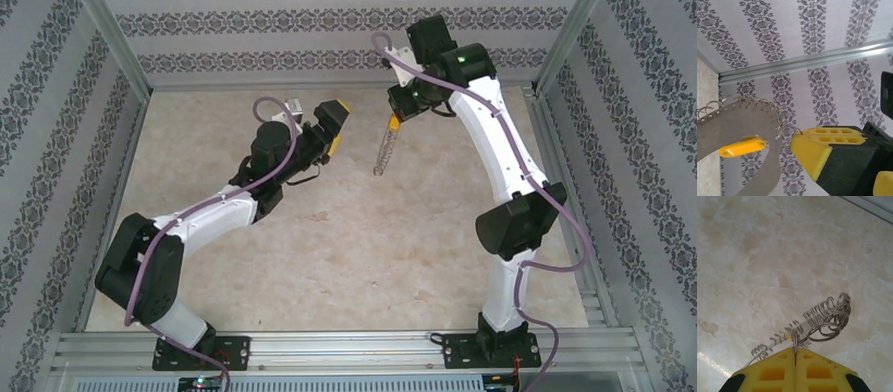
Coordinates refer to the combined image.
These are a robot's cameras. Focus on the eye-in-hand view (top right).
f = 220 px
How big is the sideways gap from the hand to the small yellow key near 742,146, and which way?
left 23 mm
